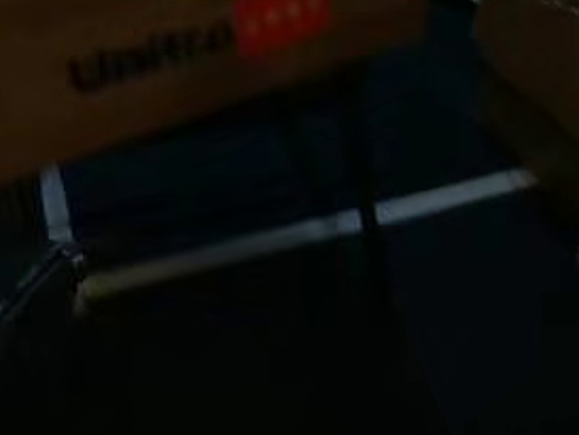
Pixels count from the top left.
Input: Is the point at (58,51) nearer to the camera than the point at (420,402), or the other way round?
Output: The point at (58,51).
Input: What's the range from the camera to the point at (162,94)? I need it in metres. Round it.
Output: 0.70 m.
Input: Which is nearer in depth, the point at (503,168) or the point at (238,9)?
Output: The point at (238,9).
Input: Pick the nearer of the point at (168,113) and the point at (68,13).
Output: The point at (68,13).
